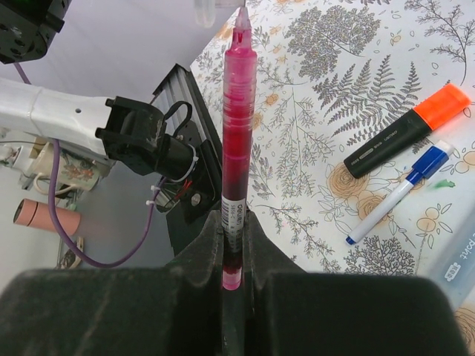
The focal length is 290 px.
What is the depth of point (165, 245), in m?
0.454
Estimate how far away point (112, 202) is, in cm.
65.9
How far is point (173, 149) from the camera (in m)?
0.428
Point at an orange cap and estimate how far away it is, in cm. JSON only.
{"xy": [438, 109], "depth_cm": 23.4}
